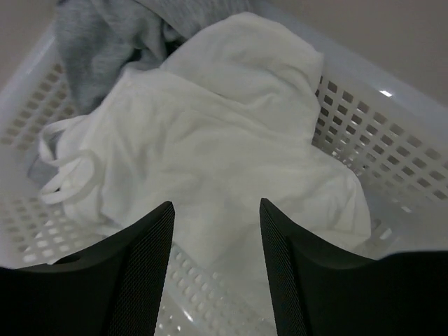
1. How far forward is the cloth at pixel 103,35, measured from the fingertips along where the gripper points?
around 5.7 inches
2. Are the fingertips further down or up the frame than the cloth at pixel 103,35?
down
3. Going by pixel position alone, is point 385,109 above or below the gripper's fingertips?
above
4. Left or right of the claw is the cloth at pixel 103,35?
left
